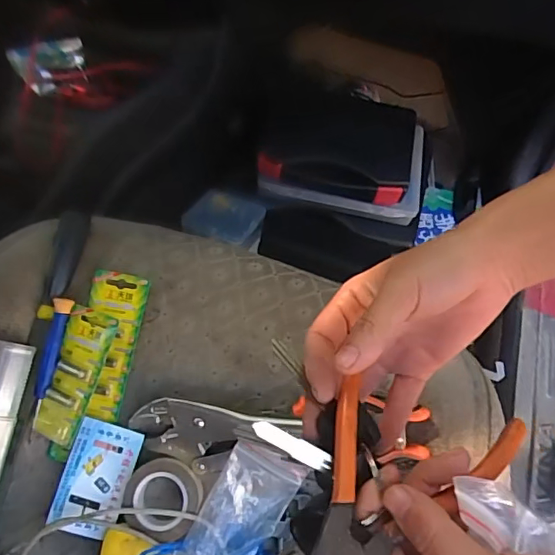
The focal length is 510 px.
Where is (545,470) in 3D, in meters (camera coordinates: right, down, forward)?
(0.346, 0.249, 0.672)

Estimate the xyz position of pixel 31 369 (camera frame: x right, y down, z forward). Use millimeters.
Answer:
(-210, 78, 430)

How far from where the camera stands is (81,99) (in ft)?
2.077

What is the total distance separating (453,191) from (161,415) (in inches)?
27.69

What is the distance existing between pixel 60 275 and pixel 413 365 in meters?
0.328

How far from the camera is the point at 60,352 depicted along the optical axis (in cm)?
44.4

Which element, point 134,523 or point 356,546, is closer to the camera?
point 356,546

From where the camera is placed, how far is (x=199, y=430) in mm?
424

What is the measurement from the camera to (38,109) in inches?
24.31

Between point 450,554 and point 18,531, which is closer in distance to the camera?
point 450,554

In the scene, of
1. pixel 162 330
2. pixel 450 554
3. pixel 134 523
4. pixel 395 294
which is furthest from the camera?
pixel 162 330

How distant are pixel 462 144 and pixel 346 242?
299mm

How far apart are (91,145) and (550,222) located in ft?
1.815

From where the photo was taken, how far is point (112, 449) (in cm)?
43.0

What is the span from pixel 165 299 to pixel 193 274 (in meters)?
0.036

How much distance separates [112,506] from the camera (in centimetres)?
42.1

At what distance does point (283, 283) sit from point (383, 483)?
0.269m

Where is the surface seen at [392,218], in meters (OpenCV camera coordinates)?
(0.177, -0.091, 0.784)

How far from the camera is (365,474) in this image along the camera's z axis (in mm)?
244

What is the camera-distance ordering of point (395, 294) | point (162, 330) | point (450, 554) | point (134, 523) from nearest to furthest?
point (450, 554), point (395, 294), point (134, 523), point (162, 330)

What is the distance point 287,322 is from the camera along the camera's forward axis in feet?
1.534

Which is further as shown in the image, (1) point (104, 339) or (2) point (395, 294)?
(1) point (104, 339)

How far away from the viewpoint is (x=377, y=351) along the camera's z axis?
0.252 m
